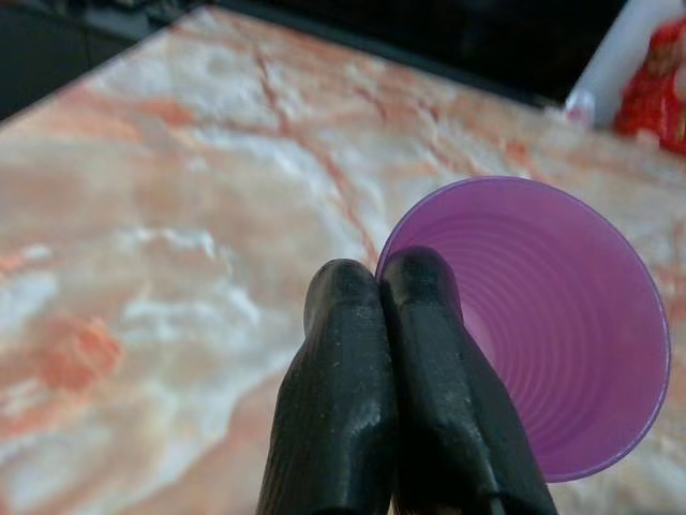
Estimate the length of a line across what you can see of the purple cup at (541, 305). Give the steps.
True span ≈ 7.7 cm
Endpoints: (444, 188), (646, 431)
Span in pixels = sqrt((646 - 444)^2 + (431 - 188)^2) = 316 px
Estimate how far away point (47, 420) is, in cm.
19.5
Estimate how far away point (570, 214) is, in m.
0.122
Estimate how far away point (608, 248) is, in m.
0.118
